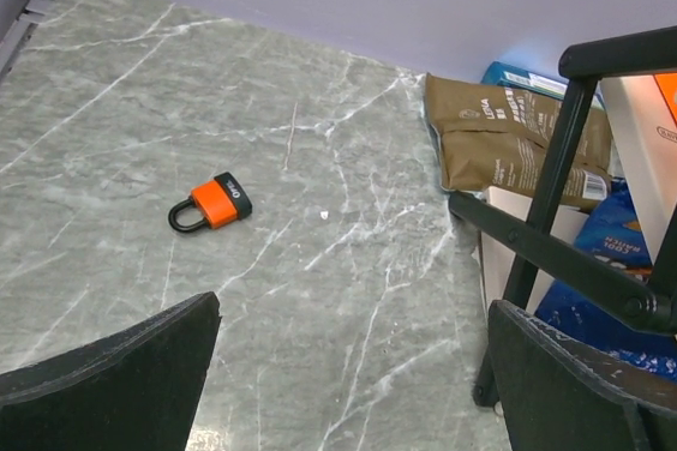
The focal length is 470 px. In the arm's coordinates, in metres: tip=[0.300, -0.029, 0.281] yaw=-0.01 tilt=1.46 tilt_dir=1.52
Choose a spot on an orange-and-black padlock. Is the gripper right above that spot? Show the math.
Orange-and-black padlock: at (210, 203)
Where the gripper would land: (253, 449)
Error right in the image: about -0.071 m
Error up in the image: about 0.205 m
Image right, in the arm's axes = (cos(yaw), sin(yaw)) = (cos(-0.01), sin(-0.01)) = (1.000, -0.010)
Image up, in the arm's axes = (-sin(yaw), cos(yaw)) = (0.010, 1.000)
Move = error right * image right + error up * image up = -0.071 * (1.000, -0.010) + 0.205 * (0.010, 1.000) = (-0.069, 0.206) m
Target = tip + move = (0.300, -0.029) + (-0.069, 0.206) = (0.231, 0.177) m
Distance to move = sqrt((-0.069)^2 + 0.206^2) = 0.217 m
Lined up (within 0.02 m)? 0.217 >= 0.02, so no
